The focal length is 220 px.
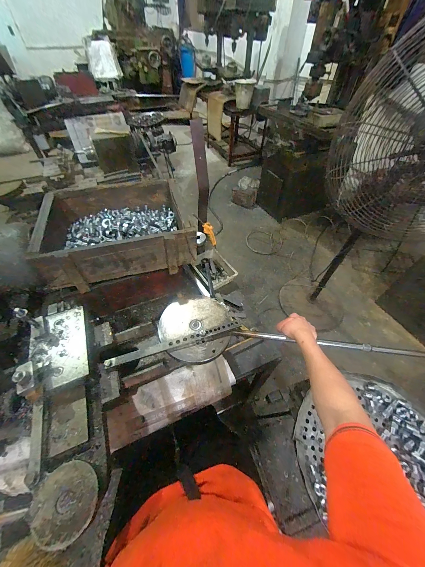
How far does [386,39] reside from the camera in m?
1.514

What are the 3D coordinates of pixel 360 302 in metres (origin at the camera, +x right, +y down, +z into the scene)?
(1.161, 0.148, 1.702)

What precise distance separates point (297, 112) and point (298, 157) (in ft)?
1.049

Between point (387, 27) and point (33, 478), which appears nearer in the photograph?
point (33, 478)

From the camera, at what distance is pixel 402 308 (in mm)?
1569

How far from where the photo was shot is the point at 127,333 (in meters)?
0.578

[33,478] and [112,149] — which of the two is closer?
[33,478]

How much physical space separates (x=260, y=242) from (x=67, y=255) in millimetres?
1873

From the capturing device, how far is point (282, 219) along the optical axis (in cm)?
232.4

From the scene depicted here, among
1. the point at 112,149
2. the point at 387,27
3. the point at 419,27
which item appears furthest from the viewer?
the point at 387,27

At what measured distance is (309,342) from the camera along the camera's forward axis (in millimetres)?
494

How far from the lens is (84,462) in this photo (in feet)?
1.247

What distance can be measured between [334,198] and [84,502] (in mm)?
2512

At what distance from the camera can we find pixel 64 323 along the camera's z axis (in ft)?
1.674

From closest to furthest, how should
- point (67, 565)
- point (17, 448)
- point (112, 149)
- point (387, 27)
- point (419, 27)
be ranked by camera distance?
point (67, 565)
point (17, 448)
point (112, 149)
point (419, 27)
point (387, 27)

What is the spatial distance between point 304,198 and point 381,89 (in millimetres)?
881

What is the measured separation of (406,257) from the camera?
1.761 metres

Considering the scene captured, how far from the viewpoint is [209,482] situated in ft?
1.577

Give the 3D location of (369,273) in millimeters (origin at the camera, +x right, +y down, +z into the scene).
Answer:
(1442, -90, 1996)

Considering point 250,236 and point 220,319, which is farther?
point 250,236

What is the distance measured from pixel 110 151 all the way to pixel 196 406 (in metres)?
1.205

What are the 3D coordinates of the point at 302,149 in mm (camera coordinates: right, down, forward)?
(788, -1178, 1913)

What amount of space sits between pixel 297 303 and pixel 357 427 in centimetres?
139.1
